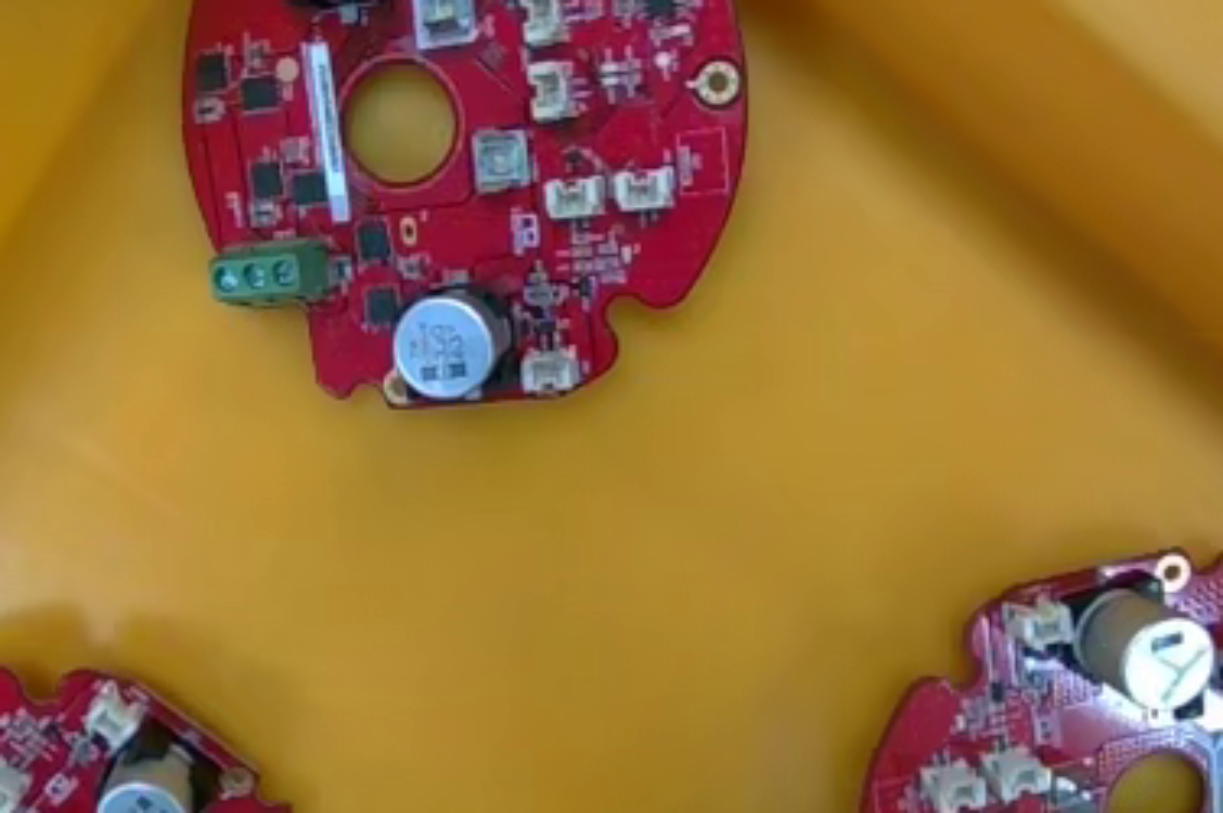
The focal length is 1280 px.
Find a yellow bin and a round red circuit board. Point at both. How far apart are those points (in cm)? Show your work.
Yellow bin: pixel (570, 782), depth ≈ 24.0 cm
Round red circuit board: pixel (596, 102), depth ≈ 19.6 cm
Gap in the image plane ≈ 11.4 cm
Depth gap = 24.0 - 19.6 = 4.4 cm
Straight-line distance = √(gap in the image plane² + depth gap²) = √(11.4² + 4.4²) = 12.2 cm
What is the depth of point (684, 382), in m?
0.218
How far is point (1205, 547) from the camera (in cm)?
21.9
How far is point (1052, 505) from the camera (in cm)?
21.9
